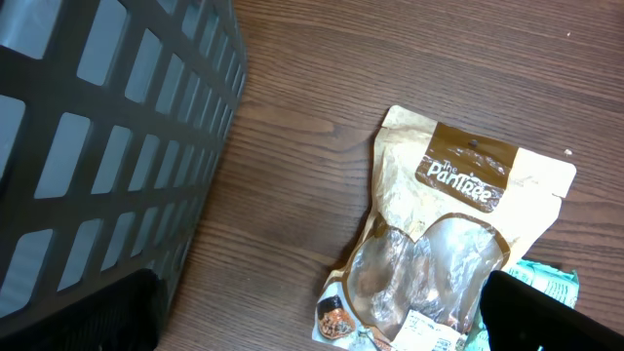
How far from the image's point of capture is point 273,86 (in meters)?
0.306

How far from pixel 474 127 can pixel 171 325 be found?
13.67 inches

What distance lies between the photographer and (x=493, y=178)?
0.260 meters

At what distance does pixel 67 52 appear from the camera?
0.316ft

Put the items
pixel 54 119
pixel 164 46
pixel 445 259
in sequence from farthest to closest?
1. pixel 445 259
2. pixel 164 46
3. pixel 54 119

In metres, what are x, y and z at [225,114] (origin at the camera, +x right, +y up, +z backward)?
(-0.075, 0.053, -0.272)

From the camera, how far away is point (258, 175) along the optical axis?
0.999ft

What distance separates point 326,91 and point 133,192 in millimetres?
199

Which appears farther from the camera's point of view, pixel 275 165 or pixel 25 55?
pixel 275 165

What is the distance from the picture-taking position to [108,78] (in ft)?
0.383

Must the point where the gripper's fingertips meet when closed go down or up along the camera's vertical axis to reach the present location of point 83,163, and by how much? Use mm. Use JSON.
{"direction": "up", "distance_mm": 39}

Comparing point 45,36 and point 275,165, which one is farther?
point 275,165

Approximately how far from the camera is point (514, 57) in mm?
298

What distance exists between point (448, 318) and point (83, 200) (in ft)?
0.889

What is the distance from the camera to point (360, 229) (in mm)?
299

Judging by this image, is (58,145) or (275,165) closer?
(58,145)

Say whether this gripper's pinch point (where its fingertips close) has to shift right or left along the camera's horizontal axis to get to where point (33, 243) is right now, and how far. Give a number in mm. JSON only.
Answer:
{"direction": "left", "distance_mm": 94}

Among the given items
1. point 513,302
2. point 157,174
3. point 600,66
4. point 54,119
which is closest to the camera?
point 513,302

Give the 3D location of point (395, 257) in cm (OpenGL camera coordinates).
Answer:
(6.8, -6.8, -26.3)

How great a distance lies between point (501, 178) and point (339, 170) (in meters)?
0.137

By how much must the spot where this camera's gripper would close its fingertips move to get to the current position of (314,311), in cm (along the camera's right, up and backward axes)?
(0.2, -9.4, -20.4)

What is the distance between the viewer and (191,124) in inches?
8.08

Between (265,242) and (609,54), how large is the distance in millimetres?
369

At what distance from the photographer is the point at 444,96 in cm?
29.9

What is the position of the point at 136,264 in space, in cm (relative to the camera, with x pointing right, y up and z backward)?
(-10.7, -5.3, -18.9)

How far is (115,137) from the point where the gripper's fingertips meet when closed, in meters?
0.102

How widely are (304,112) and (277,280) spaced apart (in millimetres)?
162
